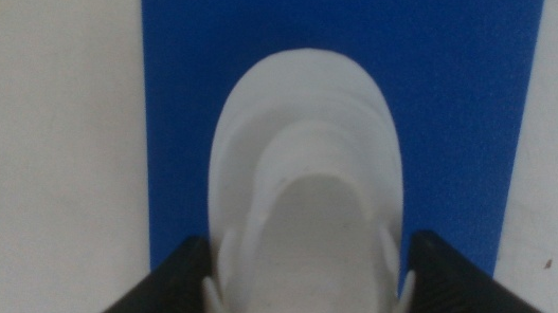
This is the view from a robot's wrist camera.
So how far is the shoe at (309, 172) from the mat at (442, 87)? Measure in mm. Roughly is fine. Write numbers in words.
forty-nine millimetres
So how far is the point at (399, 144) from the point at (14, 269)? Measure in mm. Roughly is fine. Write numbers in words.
one hundred twenty-four millimetres
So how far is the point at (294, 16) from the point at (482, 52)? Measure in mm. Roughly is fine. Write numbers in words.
fifty-one millimetres
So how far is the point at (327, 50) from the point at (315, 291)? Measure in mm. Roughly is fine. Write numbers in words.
sixty-two millimetres
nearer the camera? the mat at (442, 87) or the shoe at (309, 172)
the shoe
